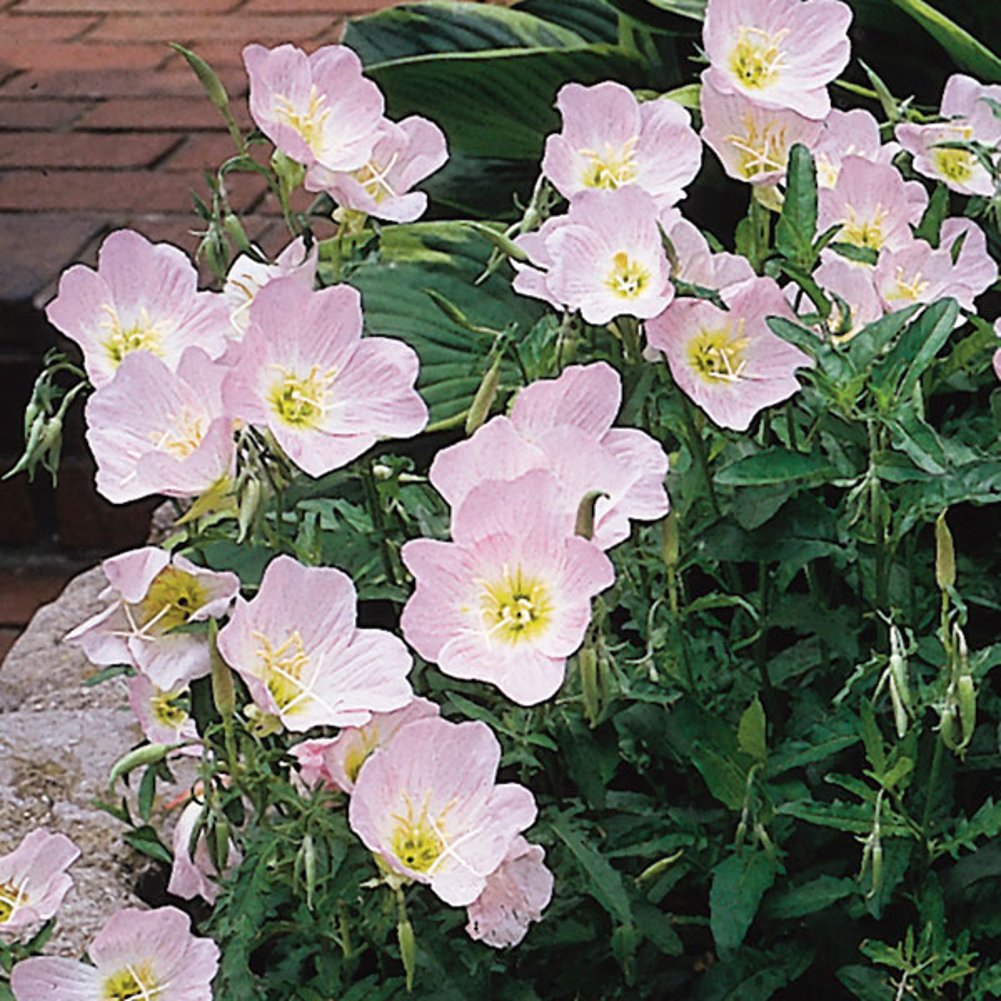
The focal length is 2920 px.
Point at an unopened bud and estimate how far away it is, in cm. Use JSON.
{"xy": [484, 397], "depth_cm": 73.8}
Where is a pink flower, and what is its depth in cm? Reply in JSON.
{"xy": [566, 451], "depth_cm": 70.8}
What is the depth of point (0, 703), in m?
1.060
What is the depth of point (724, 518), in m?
0.788
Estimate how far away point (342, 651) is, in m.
0.716
